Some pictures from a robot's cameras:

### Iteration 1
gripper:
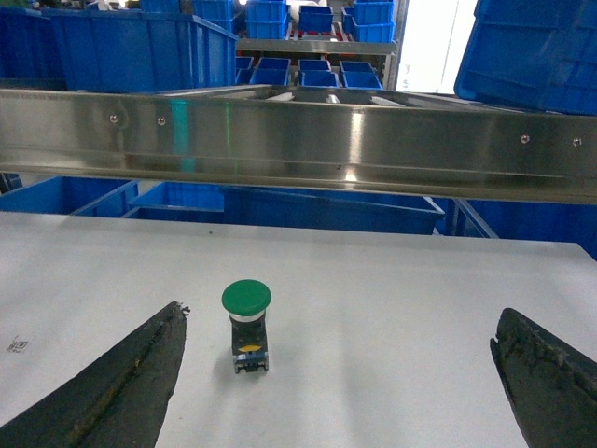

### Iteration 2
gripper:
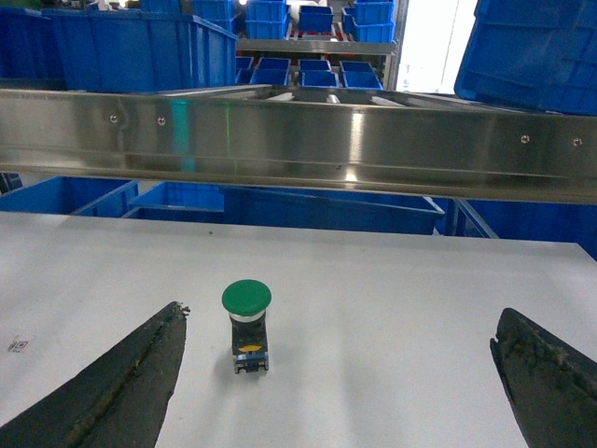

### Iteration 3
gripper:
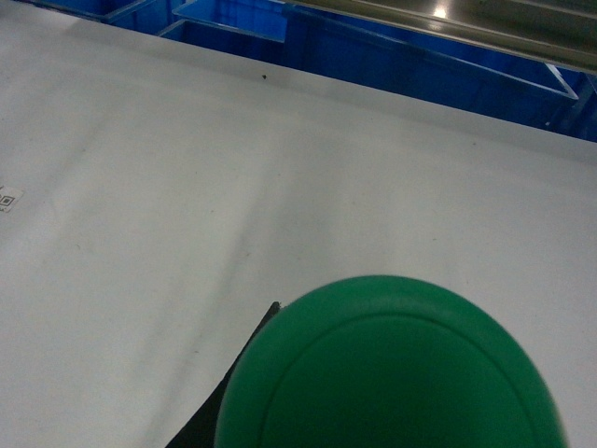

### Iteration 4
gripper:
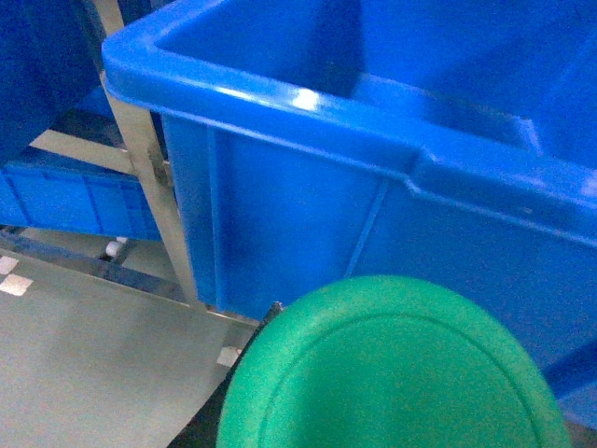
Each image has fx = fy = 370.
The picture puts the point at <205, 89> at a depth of 0.126 meters.
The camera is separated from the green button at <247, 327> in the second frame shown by 0.286 meters.
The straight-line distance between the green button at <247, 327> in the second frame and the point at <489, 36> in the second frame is 0.601 meters.
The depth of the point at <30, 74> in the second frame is 0.894 meters.
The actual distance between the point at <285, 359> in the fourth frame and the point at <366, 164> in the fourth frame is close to 0.074 meters.
